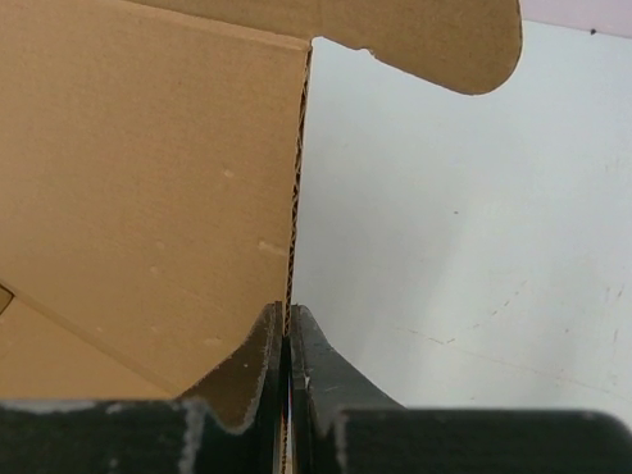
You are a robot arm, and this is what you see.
[request] Estimate the distance that separates point [257, 203] and point [294, 383]. Use millimetres.
[reply] ~83 millimeters
[request] Am I right that point [294, 383] is closer to the camera than point [286, 69], or not? Return a boolean.
[reply] true
[request] I wonder if point [427, 26] is further away from the camera than point [164, 185]. Return a boolean.
[reply] false
